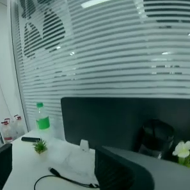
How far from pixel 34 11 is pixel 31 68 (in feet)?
1.250

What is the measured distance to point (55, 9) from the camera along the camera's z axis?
0.392 m

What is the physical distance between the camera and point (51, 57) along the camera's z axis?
0.445m

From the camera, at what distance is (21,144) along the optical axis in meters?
0.378

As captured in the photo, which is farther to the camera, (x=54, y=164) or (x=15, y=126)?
(x=15, y=126)

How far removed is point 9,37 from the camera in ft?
1.404

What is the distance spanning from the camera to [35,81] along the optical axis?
1.604 ft

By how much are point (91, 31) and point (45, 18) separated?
30.4cm

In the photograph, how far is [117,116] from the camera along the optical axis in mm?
344

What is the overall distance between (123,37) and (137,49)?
2.73 inches

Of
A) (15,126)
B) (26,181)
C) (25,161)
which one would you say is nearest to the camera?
(26,181)

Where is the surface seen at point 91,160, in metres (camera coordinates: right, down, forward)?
(0.005, 0.260, 0.353)

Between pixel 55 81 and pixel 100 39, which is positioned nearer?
pixel 100 39

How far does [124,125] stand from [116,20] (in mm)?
387

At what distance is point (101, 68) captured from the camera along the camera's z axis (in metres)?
0.394

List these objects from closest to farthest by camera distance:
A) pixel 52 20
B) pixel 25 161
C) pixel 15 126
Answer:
1. pixel 25 161
2. pixel 52 20
3. pixel 15 126

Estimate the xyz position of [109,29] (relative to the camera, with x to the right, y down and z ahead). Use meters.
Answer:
(0.075, -0.256, 0.363)

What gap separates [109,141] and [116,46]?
35.6 centimetres

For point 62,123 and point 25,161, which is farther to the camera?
point 62,123

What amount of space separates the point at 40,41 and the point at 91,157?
0.650 metres

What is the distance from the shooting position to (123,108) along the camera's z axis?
0.333 m

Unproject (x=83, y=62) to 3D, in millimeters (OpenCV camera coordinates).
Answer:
(-44, -140, 411)

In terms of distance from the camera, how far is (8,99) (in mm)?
1219
